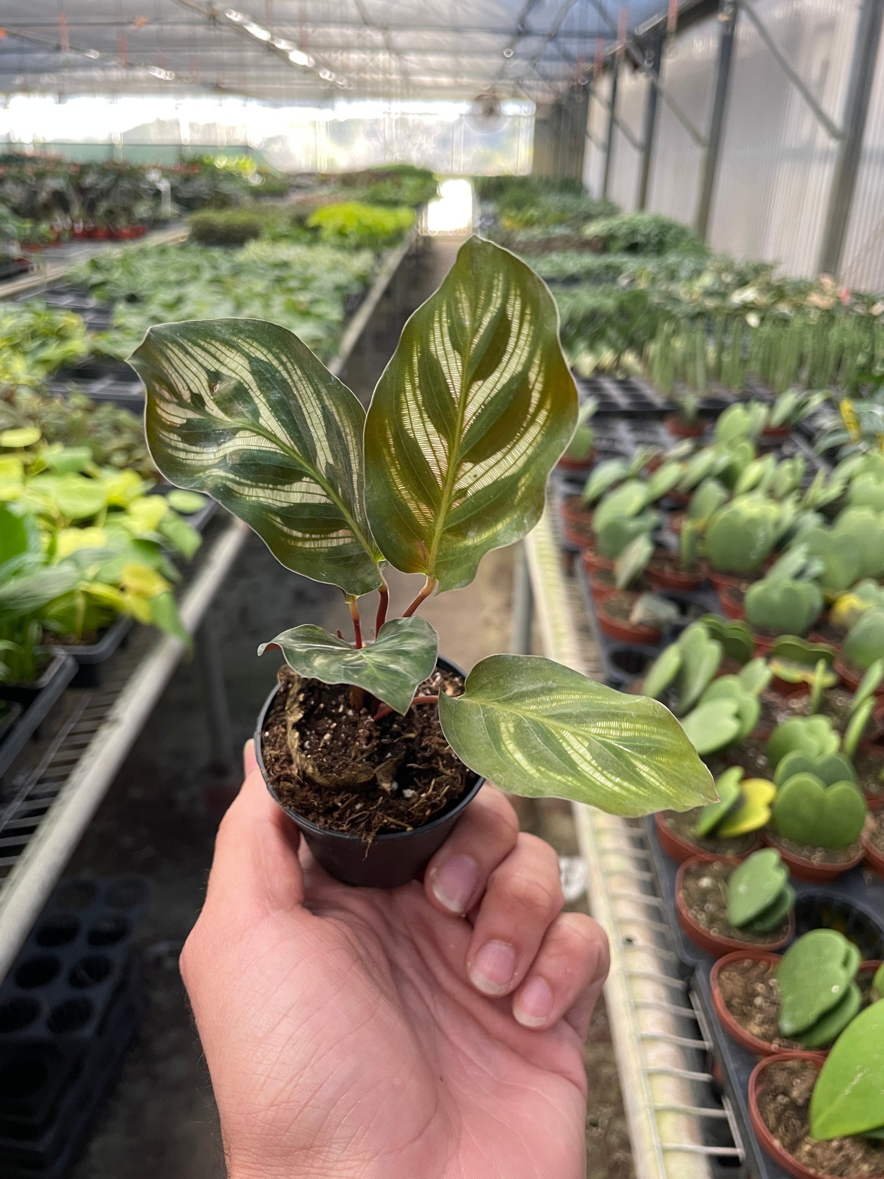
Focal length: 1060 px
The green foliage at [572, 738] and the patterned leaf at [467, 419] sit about 8.2 centimeters from each other.
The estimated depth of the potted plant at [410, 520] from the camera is 27.8 centimeters.
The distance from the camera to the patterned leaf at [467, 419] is 26.3 centimeters.
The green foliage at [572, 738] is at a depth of 25.0 centimeters.
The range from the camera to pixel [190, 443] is 26.7 centimeters.
